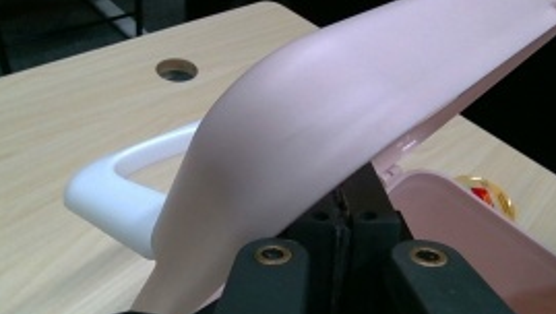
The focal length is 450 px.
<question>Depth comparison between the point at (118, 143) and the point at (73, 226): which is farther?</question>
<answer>The point at (118, 143)</answer>
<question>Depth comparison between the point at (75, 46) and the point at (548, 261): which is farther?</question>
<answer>The point at (75, 46)</answer>
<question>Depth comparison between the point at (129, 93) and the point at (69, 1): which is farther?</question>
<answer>The point at (69, 1)</answer>
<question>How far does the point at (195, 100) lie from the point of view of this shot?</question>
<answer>51.0 cm</answer>
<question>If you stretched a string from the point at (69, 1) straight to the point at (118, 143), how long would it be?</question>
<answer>160.6 cm</answer>
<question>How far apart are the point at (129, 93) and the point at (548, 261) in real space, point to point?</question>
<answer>42.3 cm</answer>
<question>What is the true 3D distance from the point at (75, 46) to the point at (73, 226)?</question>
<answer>139.2 cm</answer>
